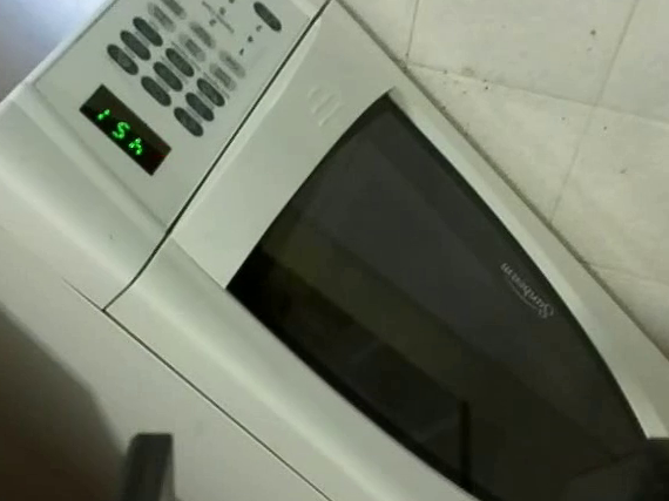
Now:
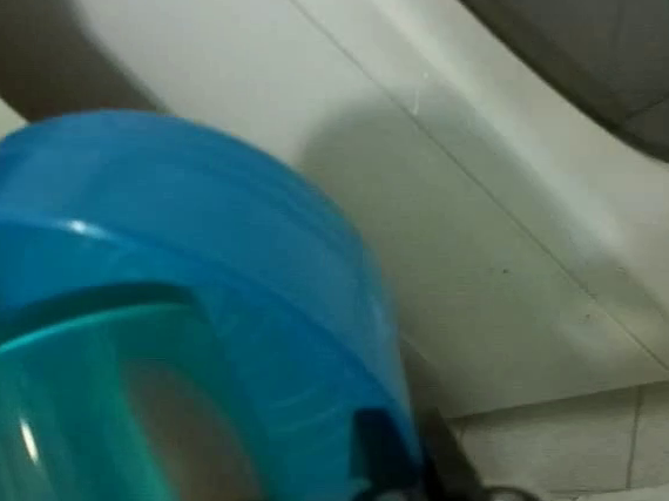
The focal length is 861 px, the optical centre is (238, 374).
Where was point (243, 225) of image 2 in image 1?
out of view
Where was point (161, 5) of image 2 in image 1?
[181, 445]
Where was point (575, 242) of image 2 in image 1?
out of view
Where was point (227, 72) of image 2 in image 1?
[232, 490]
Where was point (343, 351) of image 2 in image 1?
out of view
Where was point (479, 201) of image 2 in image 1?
out of view
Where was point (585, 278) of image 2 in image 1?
out of view
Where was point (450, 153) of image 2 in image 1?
out of view
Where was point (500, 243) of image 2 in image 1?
out of view
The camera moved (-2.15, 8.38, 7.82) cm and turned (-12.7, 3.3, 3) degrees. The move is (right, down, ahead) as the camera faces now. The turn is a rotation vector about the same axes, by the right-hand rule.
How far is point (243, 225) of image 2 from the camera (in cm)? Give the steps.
In image 1: out of view, so can't triangulate
Estimated depth ~ 14.1 cm
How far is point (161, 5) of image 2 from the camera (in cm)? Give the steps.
In image 1: (181, 445)
Lens distortion: small
Corrected for the turn = (181, 445) rotated by (12.7, -3.3, -3) degrees = (129, 257)
Disparity in y = 257 - 5 = 252 px
Pixels from centre = 257 - 374 = -117 px
Depth = (focal length * move down - pixels from centre * move ahead) / disparity = (861 * 8.38 - (-117) * 7.82) / 252 = (7215.18 - (-914.94)) / 252 = 8130.12 / 252 = 32.3 cm
